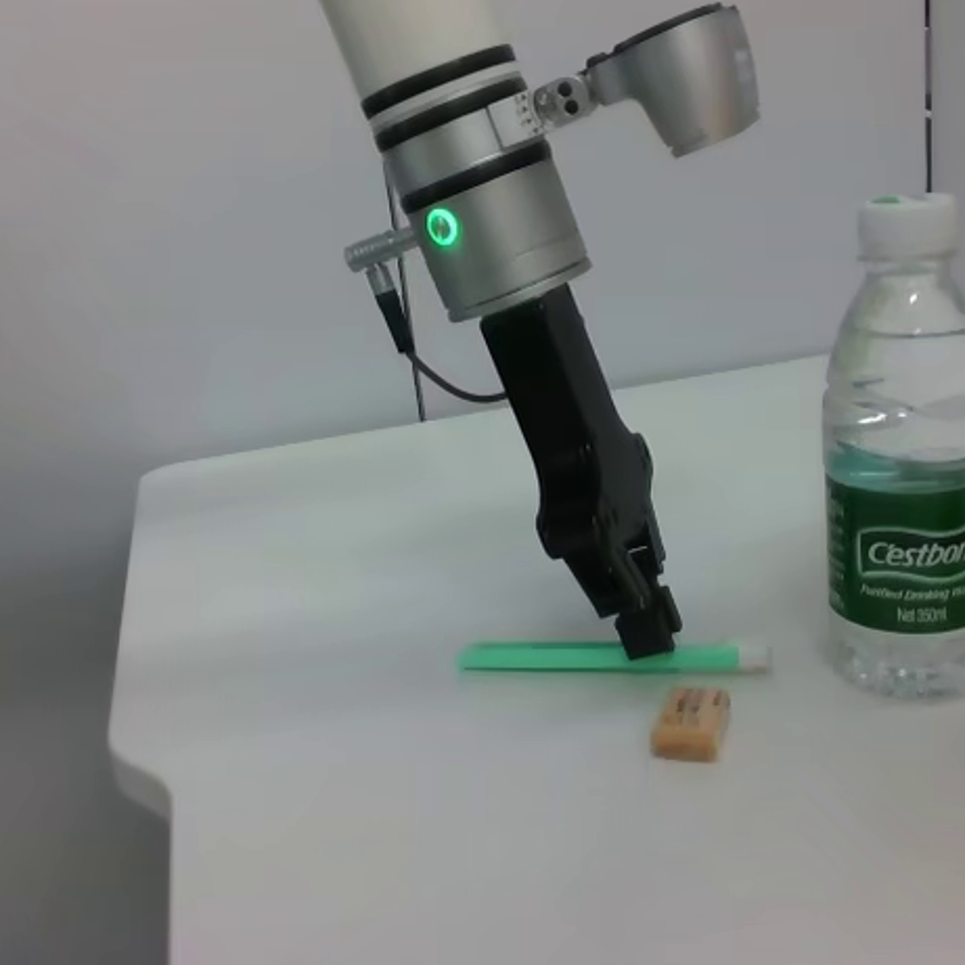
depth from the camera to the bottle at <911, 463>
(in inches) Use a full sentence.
The camera sees the bottle at <911, 463> at a depth of 17.3 in.
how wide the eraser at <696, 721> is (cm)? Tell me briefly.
The width of the eraser at <696, 721> is 2.5 cm.
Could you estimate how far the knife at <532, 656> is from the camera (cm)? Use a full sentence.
Along the camera's viewing axis, the knife at <532, 656> is 51.4 cm out.
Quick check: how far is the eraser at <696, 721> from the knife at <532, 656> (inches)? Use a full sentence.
The distance from the eraser at <696, 721> to the knife at <532, 656> is 3.7 in.
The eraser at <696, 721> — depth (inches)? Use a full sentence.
From the lens, the eraser at <696, 721> is about 17.4 in away.
